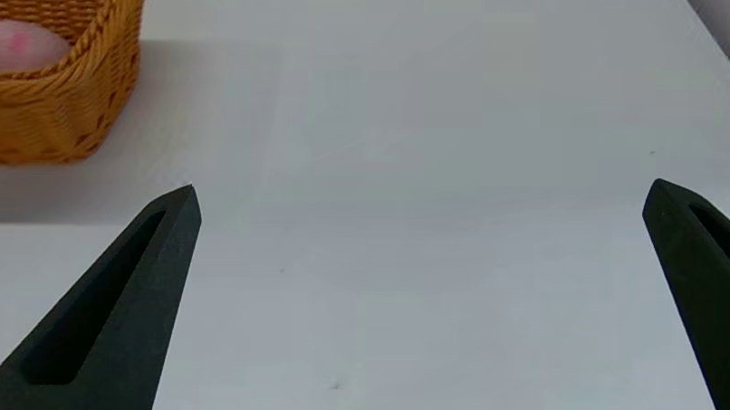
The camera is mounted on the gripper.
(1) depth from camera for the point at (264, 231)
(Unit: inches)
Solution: It's 14.2 in away.
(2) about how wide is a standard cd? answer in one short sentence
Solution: a standard cd is about 12 centimeters across.
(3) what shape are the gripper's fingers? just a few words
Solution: long, tapered wedges
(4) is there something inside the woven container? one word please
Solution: yes
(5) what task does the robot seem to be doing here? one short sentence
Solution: it's probably picking items up from or placing them into the basket, though the gripper is empty right now.
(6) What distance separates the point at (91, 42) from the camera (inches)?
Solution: It's 14.3 in away.
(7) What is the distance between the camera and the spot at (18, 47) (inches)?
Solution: I'd say 16.1 in.
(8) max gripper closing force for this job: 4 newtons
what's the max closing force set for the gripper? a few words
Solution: 4 newtons
